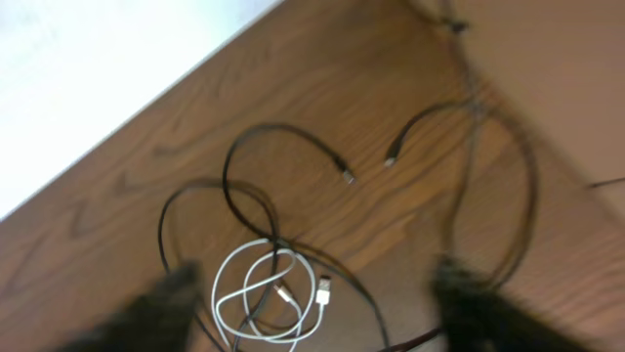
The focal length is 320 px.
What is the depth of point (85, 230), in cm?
45.0
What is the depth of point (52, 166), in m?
0.458
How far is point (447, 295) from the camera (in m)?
0.081
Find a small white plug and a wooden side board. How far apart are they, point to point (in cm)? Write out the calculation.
Small white plug: pixel (322, 298), depth ~ 35.5 cm
Wooden side board: pixel (339, 65), depth ~ 40.4 cm
Gap across the image ~ 27.9 cm
Depth gap = 40.4 - 35.5 = 4.9 cm
Straight-line distance = sqrt(gap across the image**2 + depth gap**2) = sqrt(27.9**2 + 4.9**2) = 28.3 cm
